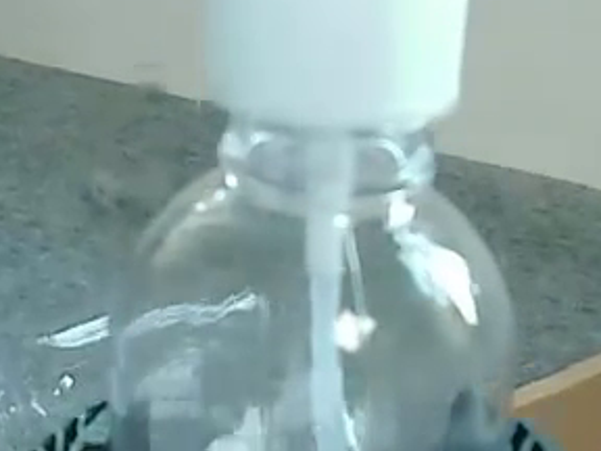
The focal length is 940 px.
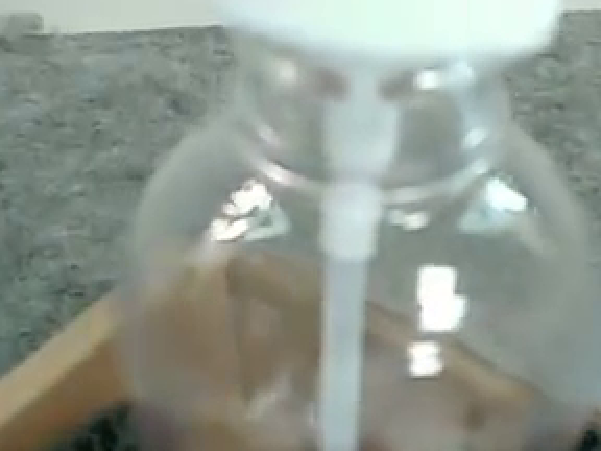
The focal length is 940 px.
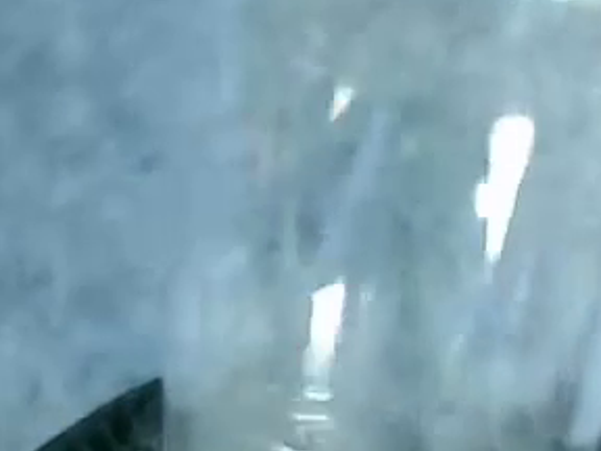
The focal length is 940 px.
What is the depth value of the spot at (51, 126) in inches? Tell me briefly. Maybe 4.2 inches.
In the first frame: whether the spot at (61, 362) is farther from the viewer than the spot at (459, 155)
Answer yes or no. No.
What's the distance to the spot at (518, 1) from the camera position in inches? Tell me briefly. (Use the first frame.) Approximately 17.3 inches.
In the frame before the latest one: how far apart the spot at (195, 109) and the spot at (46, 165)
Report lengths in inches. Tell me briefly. It's about 1.6 inches.
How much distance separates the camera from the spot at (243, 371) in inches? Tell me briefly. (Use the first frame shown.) Roughly 3.9 inches.
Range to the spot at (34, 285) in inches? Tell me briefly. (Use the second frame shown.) Roughly 7.8 inches.
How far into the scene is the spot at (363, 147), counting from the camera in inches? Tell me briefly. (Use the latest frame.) The spot at (363, 147) sits about 4.2 inches away.
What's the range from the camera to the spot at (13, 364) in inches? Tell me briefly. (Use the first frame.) It's 12.9 inches away.
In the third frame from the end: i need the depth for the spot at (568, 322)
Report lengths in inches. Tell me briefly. 14.7 inches from the camera.
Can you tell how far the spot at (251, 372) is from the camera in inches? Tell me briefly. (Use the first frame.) 3.9 inches, roughly.
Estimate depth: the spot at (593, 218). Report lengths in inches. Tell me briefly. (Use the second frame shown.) About 8.4 inches.
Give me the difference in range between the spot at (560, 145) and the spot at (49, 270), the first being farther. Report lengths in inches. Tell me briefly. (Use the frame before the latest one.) 1.3 inches.
